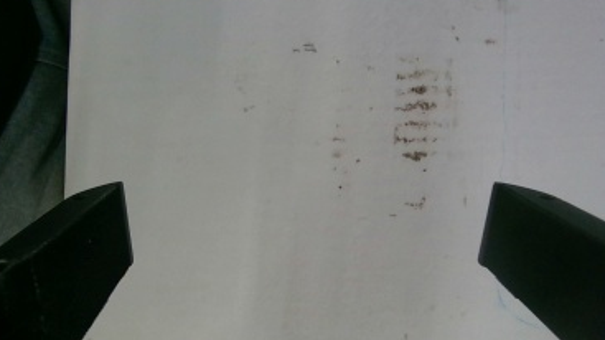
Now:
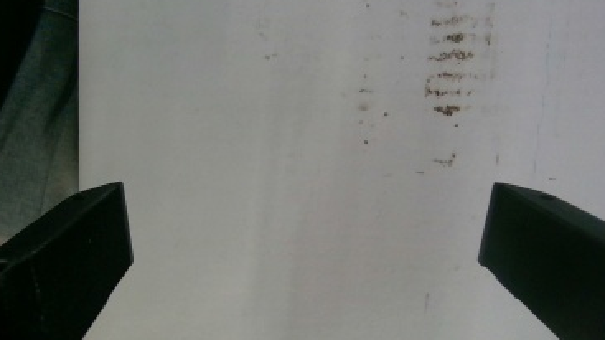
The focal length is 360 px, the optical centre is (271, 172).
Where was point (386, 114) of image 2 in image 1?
[358, 161]
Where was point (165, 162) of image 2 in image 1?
[148, 209]
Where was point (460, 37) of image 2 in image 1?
[424, 89]
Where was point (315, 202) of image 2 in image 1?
[293, 245]
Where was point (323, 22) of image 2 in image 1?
[297, 77]
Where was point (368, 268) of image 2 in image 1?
[347, 309]
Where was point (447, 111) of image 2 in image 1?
[415, 157]
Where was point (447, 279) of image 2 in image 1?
[424, 319]
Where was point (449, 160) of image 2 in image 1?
[419, 203]
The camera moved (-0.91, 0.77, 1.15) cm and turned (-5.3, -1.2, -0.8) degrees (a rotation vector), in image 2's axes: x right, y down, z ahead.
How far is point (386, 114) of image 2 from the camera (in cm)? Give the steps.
Same point in image 1: (358, 161)
Lens distortion: small
Corrected for the turn = (358, 161) rotated by (5.3, 1.2, 0.8) degrees = (367, 129)
Disparity in x = 367 - 386 = -19 px
Pixels from centre = 367 - 271 = 96 px
Depth = (focal length · move right - pixels from centre · move ahead) / disparity = (360 · (-0.91) - 96 · 1.15) / (-19) = (-327.6 - 110.4) / (-19) = -438 / (-19) = 23.1 cm
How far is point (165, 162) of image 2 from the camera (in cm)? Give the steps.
Same point in image 1: (148, 209)
Lens distortion: small
Corrected for the turn = (148, 209) rotated by (5.3, 1.2, 0.8) degrees = (157, 174)
Disparity in y = 174 - 162 = 12 px
Pixels from centre = 174 - 172 = 2 px
Depth = (focal length · move down - pixels from centre · move ahead) / disparity = (360 · 0.77 - 2 · 1.15) / 12 = (277.2 - 2.3) / 12 = 274.9 / 12 = 22.9 cm
